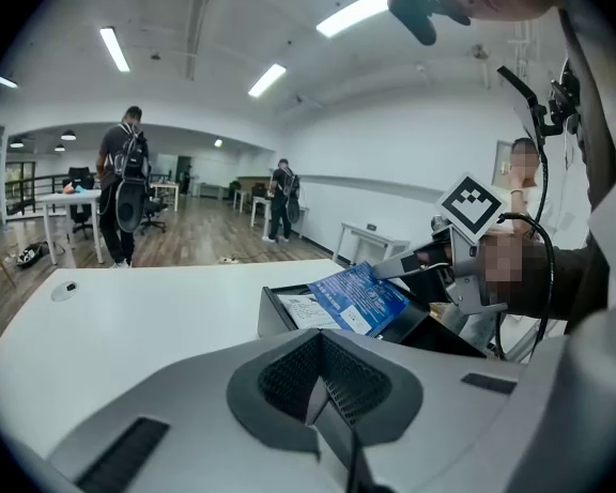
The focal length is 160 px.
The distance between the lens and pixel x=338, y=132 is 2.67 m.
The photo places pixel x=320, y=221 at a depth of 3.23 m.
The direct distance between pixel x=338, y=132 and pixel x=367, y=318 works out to 3.39 m.
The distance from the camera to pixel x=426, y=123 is 1.52 m.
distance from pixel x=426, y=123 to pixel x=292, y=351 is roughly 2.70 m
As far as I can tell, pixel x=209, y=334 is 0.19 m from the camera.
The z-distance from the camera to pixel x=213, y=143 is 4.43 m.
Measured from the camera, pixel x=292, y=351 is 0.07 m away.
